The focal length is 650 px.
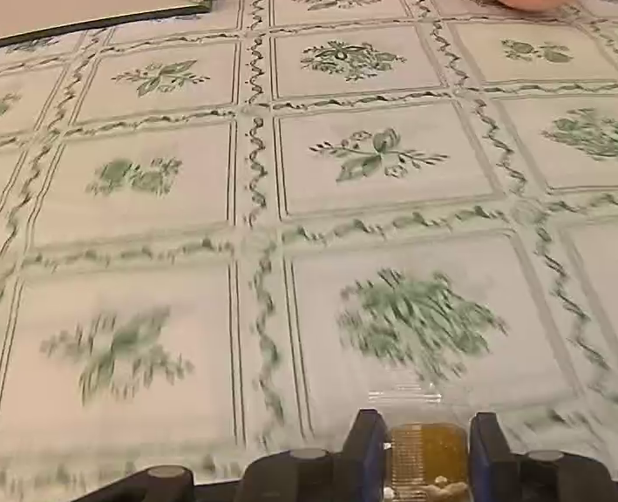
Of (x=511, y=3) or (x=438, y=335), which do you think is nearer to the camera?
(x=438, y=335)

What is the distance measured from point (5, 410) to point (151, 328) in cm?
5.6

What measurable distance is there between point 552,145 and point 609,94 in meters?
0.064

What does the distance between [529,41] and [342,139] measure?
145 millimetres

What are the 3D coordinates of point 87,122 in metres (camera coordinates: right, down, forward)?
(-0.109, -0.061, 0.300)

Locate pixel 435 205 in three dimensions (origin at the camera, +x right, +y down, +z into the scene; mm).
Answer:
(47, -17, 243)

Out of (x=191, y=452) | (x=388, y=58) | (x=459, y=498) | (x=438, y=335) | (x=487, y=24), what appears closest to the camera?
(x=459, y=498)

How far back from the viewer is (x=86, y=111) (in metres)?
0.308

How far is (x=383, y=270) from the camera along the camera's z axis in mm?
222

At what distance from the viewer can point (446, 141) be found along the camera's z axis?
271 millimetres

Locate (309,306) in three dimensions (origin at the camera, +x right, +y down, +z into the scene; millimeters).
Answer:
(0, 18, 212)

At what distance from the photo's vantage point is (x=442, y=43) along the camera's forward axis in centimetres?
33.8

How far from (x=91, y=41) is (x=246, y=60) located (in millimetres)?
110

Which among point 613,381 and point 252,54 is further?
point 252,54

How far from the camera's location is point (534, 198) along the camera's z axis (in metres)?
0.242

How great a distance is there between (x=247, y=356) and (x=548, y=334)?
96mm

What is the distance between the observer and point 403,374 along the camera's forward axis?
0.625ft

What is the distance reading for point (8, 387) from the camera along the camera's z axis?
0.640 feet

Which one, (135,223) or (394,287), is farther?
(135,223)

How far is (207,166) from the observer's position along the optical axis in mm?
267

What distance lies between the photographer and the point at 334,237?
9.21 inches

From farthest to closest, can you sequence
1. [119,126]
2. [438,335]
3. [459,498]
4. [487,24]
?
[487,24] > [119,126] > [438,335] > [459,498]

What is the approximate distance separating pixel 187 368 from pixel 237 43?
21.5 centimetres
